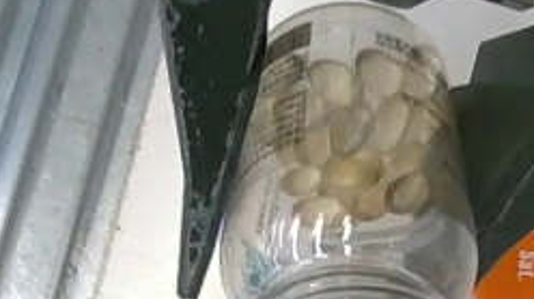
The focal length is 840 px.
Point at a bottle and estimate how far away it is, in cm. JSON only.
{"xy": [349, 241], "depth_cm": 14.6}
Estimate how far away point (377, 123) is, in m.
0.163
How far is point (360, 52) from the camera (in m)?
0.175
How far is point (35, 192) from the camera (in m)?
0.369
